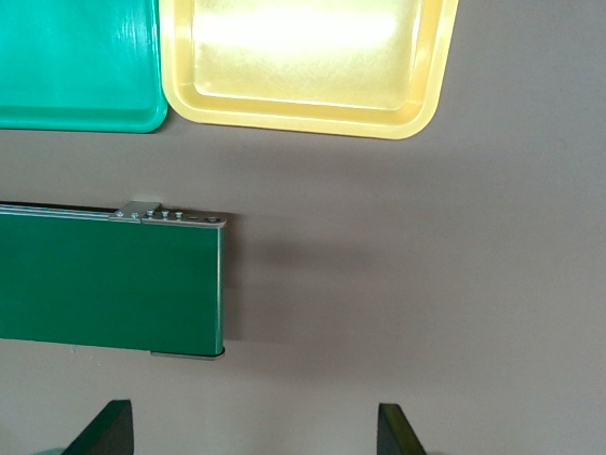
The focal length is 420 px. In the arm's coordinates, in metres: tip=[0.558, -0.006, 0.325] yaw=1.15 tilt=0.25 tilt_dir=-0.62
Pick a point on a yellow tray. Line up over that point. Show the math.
Yellow tray: pixel (347, 67)
Where the gripper would land: (288, 211)
Offset right in the image ≈ 0.060 m
Offset up in the image ≈ 0.147 m
Image right, in the arm's axes = (cos(yaw), sin(yaw)) = (cos(1.15), sin(1.15)) = (0.408, 0.913)
Image up, in the arm's axes = (-sin(yaw), cos(yaw)) = (-0.913, 0.408)
Move = offset right × image right + offset up × image up = 0.060 × (0.408, 0.913) + 0.147 × (-0.913, 0.408) = (-0.110, 0.115) m
Target = tip + move = (0.558, -0.006) + (-0.110, 0.115) = (0.448, 0.109) m
Length of the move = √((-0.110)² + 0.115²) = 0.159 m
Lined up already (within 0.02 m)? 0.159 ≥ 0.02, so no
